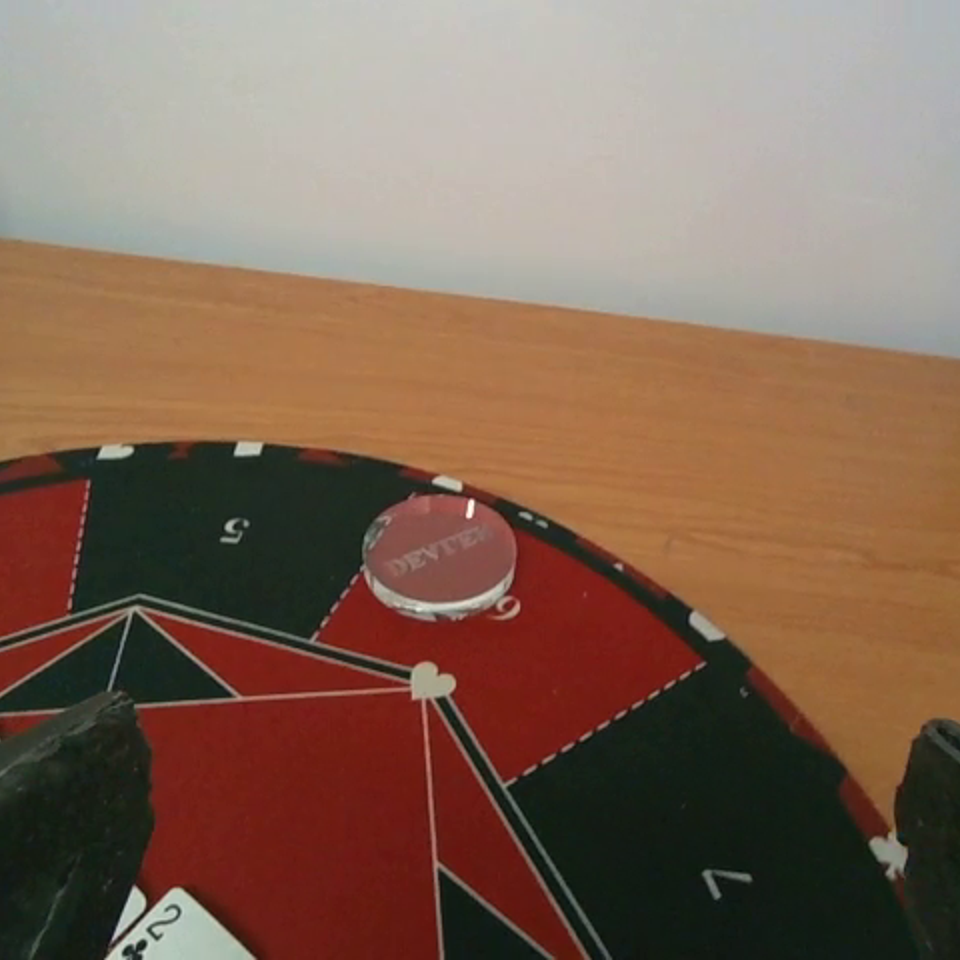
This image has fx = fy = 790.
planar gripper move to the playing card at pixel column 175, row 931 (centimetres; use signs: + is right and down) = -9.2, 12.5
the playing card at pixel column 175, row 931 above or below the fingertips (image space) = below
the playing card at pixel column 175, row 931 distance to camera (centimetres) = 20.1
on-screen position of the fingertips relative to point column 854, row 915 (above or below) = above
